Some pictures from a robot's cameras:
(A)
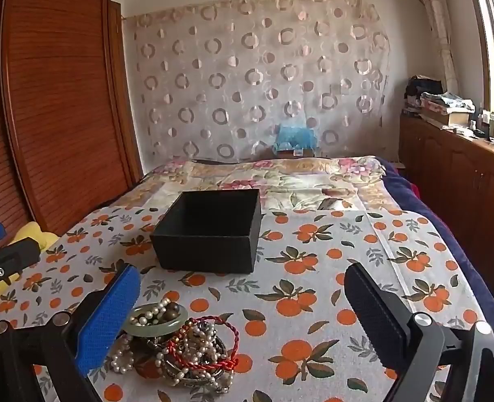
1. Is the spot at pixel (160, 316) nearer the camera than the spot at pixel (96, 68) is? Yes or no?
yes
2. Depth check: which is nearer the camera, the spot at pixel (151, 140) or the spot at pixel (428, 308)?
the spot at pixel (428, 308)
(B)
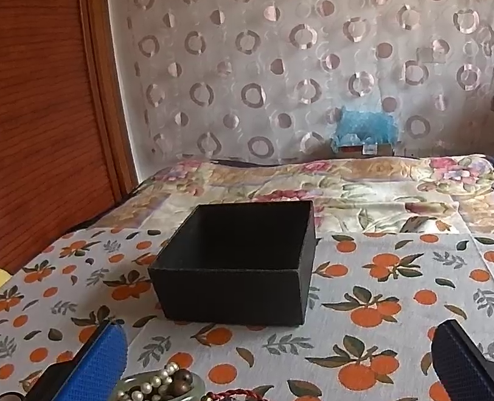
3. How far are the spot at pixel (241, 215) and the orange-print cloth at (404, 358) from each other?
22.4 cm
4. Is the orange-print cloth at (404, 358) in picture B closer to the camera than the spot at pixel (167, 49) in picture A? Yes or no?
yes
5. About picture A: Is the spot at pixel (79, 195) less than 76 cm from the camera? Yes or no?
no
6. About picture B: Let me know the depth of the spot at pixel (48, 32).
106.0 cm
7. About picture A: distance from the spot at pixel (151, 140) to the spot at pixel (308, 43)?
169.8 cm
